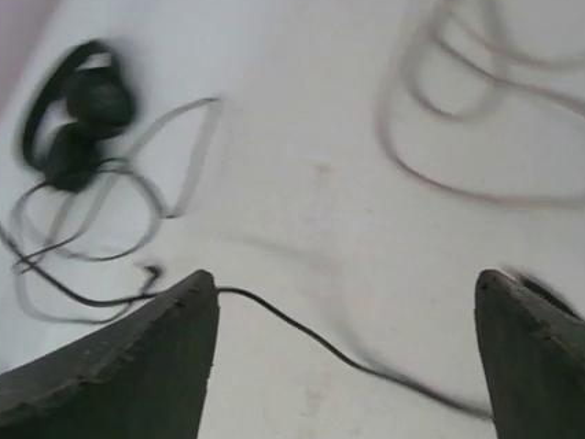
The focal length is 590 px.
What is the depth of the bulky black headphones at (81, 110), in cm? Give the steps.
Physical size ~ 14.1 cm
Edge pixels: (40, 171), (118, 58)
Size in pixels = sqrt((118 - 40)**2 + (171 - 58)**2) = 137 px
Depth = focal length * physical size / size in pixels = 590 * 14.1 / 137 = 60.7 cm
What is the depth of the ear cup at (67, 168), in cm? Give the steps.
Physical size ~ 5.9 cm
Edge pixels: (57, 188), (86, 133)
Size in pixels = sqrt((86 - 57)**2 + (188 - 133)**2) = 62 px
Depth = focal length * physical size / size in pixels = 590 * 5.9 / 62 = 56.1 cm
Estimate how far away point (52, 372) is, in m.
0.085
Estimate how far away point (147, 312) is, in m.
0.113
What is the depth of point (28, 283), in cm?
58.9
